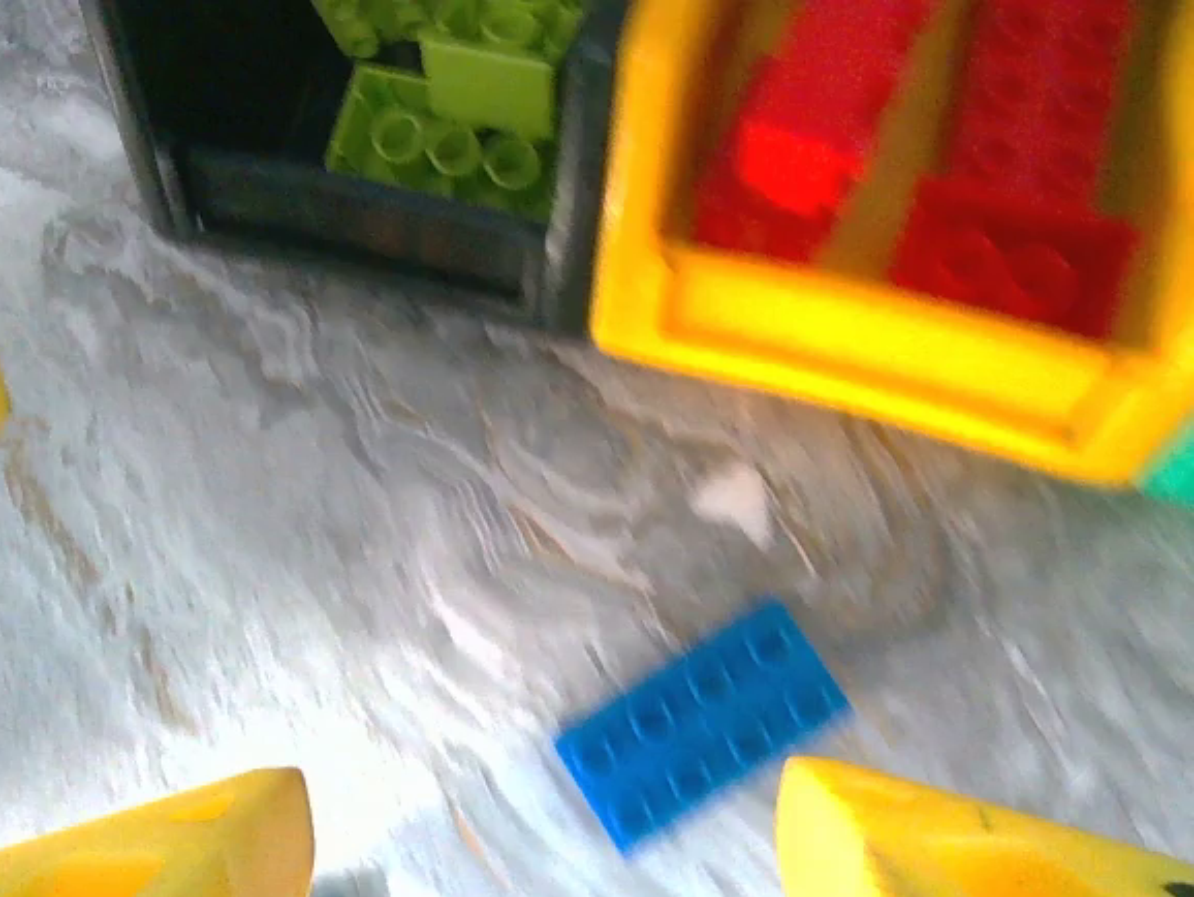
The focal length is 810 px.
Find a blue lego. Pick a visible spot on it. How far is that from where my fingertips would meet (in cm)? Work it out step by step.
Where the fingertips would meet: pixel (544, 802), depth ≈ 9.3 cm
Blue lego: pixel (750, 691), depth ≈ 18.6 cm
Ahead = object depth − fingertip depth = 18.6 − 9.3 = 9.3 cm
Right of the fingertips ≈ 4.9 cm
Down from the fingertips ≈ 0.9 cm
Distance = √(ahead² + right² + down²) = √(9.3² + 4.9² + 0.9²) = 10.6 cm
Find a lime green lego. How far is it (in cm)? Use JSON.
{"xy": [389, 139], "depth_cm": 21.1}
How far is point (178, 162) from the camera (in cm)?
19.3
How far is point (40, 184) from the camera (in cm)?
25.4
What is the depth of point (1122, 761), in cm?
19.0
